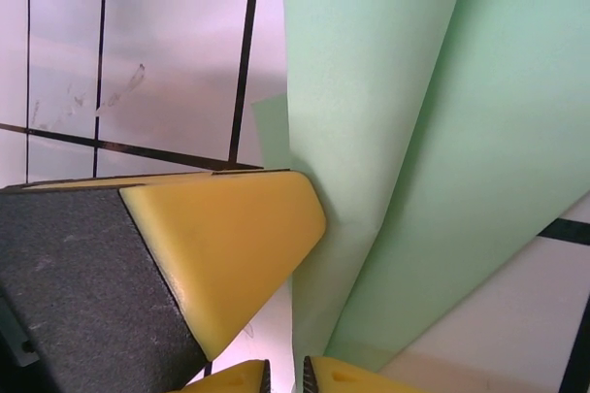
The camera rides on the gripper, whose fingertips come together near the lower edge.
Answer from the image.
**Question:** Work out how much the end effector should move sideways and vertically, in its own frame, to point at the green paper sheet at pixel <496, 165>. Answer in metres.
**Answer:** Go 0.042 metres to the right and 0.051 metres up.

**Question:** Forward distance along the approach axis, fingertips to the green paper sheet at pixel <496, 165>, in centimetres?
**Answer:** 0.8 centimetres along the approach axis.

